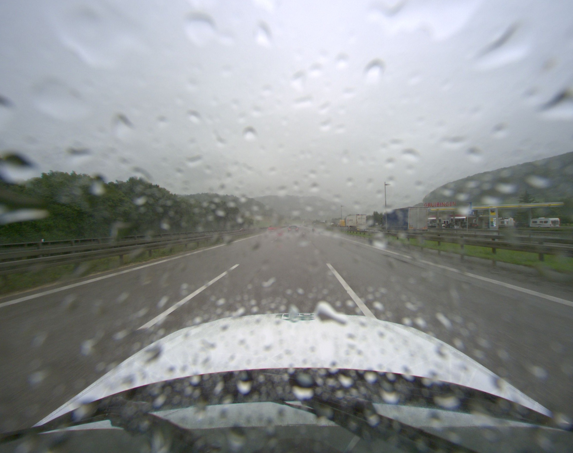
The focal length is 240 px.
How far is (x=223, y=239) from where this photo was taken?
23850mm

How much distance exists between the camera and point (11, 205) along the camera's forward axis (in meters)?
26.2

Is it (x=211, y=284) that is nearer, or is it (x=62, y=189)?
(x=211, y=284)

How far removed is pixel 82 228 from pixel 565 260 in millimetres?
46883

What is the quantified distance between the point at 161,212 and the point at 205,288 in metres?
53.8

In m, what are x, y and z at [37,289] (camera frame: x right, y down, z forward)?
(-6.25, 1.57, 6.12)

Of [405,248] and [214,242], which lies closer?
[214,242]

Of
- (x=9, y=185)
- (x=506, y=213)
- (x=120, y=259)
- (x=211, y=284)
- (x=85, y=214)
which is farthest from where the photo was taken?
(x=506, y=213)

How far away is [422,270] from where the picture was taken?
7.29 m

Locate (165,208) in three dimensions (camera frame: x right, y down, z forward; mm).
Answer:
(-27158, -4072, 53829)

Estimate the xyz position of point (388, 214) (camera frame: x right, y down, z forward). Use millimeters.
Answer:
(16711, -2024, 38461)

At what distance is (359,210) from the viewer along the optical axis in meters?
60.4

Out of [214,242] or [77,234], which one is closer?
[214,242]

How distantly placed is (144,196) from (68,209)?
17162 millimetres

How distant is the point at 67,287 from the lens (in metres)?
6.31

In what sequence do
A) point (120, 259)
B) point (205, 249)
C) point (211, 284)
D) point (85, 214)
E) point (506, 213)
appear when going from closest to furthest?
point (211, 284) → point (120, 259) → point (205, 249) → point (85, 214) → point (506, 213)

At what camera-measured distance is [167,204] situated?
180 ft

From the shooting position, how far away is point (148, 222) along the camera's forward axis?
1942 inches

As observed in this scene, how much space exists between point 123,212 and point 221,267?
42356mm

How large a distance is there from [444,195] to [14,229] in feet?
141

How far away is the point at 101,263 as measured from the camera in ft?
32.2

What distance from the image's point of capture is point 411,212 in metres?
31.0

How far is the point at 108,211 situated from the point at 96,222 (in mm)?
2374
